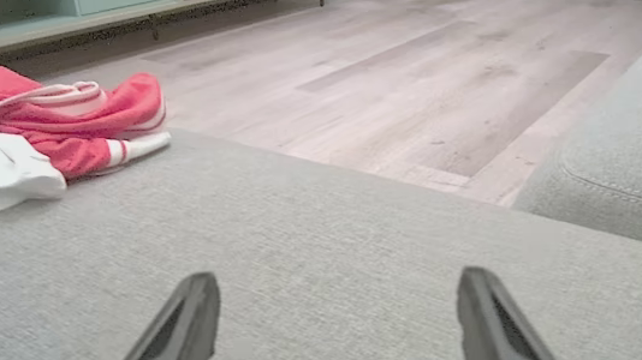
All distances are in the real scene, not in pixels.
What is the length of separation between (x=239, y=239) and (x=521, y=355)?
0.260 m

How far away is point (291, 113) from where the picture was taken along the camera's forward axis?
167.7cm

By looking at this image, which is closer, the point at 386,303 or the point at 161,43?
the point at 386,303

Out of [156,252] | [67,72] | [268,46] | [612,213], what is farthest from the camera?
[268,46]

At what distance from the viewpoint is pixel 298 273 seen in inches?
11.60

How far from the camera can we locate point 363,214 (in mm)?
365

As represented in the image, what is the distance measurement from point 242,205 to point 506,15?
2691 millimetres

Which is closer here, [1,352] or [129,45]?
[1,352]

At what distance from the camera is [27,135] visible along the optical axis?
41.2 cm

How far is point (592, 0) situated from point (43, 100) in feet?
10.416

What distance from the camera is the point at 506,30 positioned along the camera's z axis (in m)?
2.517

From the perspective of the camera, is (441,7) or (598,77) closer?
(598,77)

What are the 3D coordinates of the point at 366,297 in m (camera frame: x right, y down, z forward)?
(0.021, 0.055, 0.274)

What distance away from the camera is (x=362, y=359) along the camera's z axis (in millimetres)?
234

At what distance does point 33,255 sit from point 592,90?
1.751 m

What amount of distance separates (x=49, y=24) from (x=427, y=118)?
1310mm

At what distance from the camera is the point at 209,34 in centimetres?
258.6

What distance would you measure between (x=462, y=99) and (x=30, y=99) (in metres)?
1.452

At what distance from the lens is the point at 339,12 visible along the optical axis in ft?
9.693

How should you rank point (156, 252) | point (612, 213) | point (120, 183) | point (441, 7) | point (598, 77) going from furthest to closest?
1. point (441, 7)
2. point (598, 77)
3. point (612, 213)
4. point (120, 183)
5. point (156, 252)

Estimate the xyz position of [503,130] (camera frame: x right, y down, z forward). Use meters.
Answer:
(0.459, -0.124, 1.508)

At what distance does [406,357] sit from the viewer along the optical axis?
0.768 ft

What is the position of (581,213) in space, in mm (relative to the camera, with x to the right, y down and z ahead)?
(219, 28, 495)
